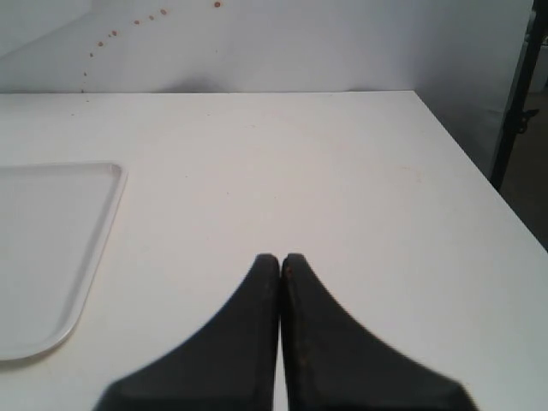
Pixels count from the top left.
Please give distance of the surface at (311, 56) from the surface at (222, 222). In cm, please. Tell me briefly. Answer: Close to 40.2 cm.
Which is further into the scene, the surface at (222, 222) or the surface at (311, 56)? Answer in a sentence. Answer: The surface at (311, 56) is the more distant one.
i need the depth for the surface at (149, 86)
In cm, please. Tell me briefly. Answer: Depth: 74.1 cm.
